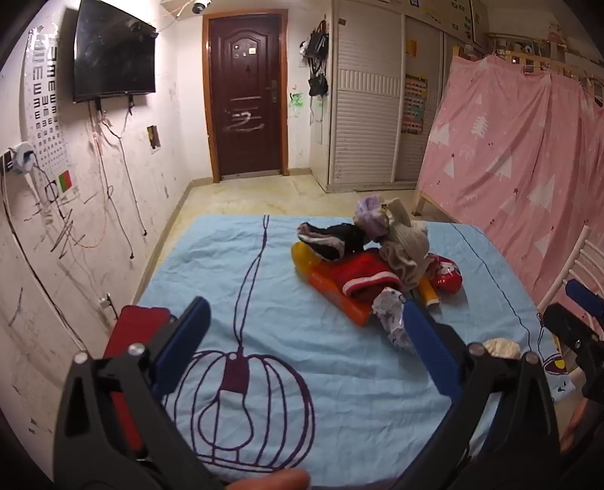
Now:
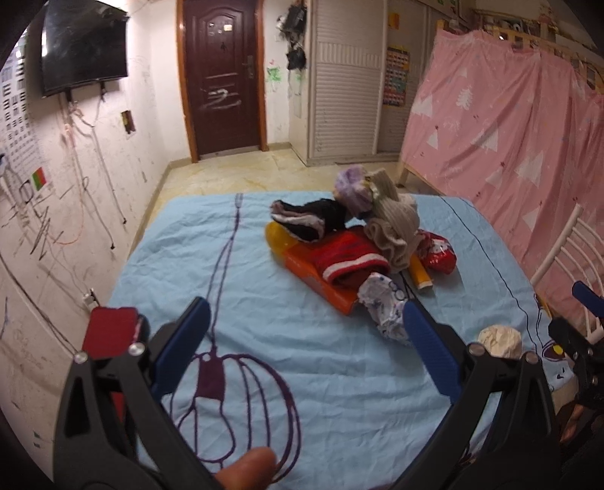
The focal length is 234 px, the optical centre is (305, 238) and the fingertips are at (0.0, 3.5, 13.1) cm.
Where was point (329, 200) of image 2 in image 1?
[350, 224]
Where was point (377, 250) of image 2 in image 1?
[390, 269]
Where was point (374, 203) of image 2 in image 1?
[389, 228]
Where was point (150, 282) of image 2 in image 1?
[181, 288]
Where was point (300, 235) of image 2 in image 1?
[323, 254]
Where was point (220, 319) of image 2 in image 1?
[248, 324]
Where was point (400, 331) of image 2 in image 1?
[407, 338]
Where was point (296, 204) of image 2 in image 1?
[320, 227]
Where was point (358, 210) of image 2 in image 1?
[375, 235]
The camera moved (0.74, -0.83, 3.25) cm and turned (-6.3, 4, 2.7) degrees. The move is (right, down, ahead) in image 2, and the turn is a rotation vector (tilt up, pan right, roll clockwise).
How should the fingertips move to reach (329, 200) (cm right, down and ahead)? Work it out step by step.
Match in image 1: (350, 224)
Lens distortion: small
Without the rotation = (350, 224) rotated by (6.3, -4, -2.7) degrees = (332, 196)
Disparity in y = 196 - 200 = -4 px, too small to triangulate
Estimated depth ≈ 24.9 cm
Right of the camera = (x - centre x) · depth / focal length = (329 - 305) · 24.9 / 234 = 2.6 cm
Down from the camera = (y - centre y) · depth / focal length = (200 - 238) · 24.9 / 234 = -4.0 cm
From the fingertips = (right, down, depth) - fingertips = (2.6, -4.0, 24.9) - (0.0, 3.5, 13.1) = (2.6, -7.5, 11.8) cm
Would closing now pinch that exact spot? no
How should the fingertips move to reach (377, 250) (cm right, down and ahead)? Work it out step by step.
Match in image 1: (390, 269)
Lens distortion: too large to triangulate
Estimated depth ≈ 22.3 cm
Right of the camera ≈ 7.1 cm
Down from the camera ≈ 1.3 cm
From the fingertips = (right, down, depth) - fingertips = (7.1, 1.3, 22.3) - (0.0, 3.5, 13.1) = (7.1, -2.2, 9.2) cm
Would closing now pinch that exact spot? no
